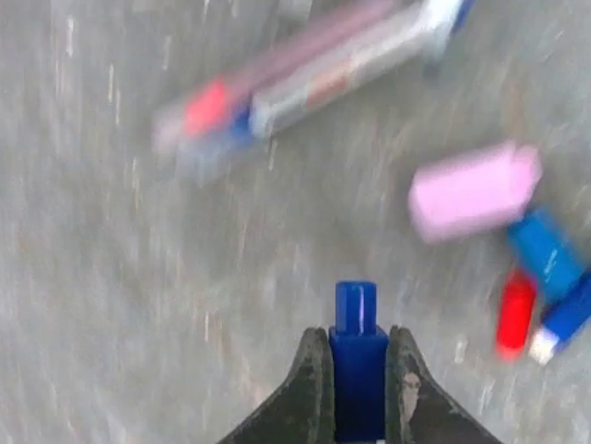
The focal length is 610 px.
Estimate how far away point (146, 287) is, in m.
0.301
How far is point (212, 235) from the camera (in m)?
0.279
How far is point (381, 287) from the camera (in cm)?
26.3
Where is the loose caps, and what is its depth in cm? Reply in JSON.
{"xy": [553, 277], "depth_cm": 22.4}
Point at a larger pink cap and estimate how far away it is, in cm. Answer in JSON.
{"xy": [475, 190], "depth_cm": 21.8}
